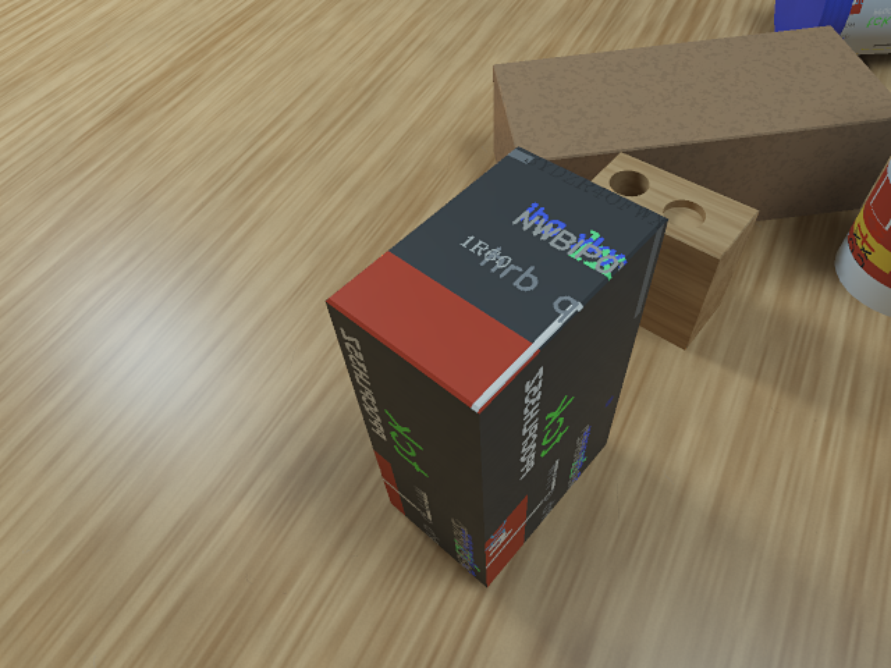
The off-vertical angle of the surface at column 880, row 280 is 1 deg.
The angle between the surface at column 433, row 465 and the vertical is 0 deg.
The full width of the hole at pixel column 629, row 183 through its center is 0.016m.
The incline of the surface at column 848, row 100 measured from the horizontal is 0 deg.
